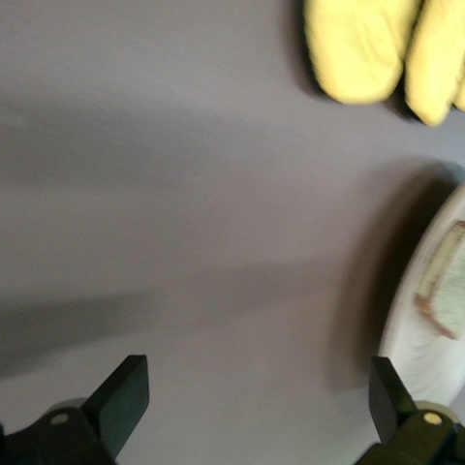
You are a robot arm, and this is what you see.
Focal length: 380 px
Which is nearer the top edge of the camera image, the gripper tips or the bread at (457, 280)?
the bread at (457, 280)
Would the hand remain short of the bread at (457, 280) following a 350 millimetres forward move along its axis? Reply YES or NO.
NO
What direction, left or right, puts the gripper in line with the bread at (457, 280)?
right
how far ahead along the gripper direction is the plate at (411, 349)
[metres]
about 0.188 metres
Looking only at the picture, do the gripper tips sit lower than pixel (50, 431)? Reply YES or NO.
NO
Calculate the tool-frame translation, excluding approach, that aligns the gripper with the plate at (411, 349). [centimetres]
right by 13.3 centimetres, down by 6.2 centimetres
